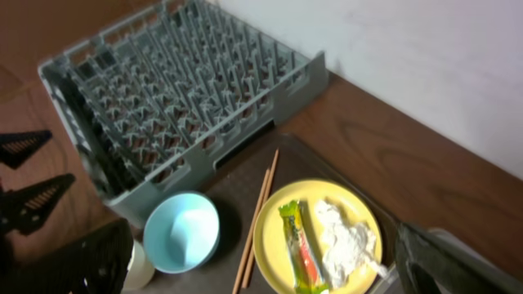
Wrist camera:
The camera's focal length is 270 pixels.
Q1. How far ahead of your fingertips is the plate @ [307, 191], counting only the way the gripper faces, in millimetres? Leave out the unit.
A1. 298

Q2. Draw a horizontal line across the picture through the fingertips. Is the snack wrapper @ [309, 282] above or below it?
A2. below

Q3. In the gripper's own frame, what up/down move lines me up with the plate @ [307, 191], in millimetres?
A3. 180 down

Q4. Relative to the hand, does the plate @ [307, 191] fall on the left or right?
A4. right

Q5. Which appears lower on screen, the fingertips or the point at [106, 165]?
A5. the fingertips

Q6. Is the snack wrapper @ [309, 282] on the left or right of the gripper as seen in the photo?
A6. right

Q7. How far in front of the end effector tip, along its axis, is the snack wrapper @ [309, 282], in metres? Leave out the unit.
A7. 0.187

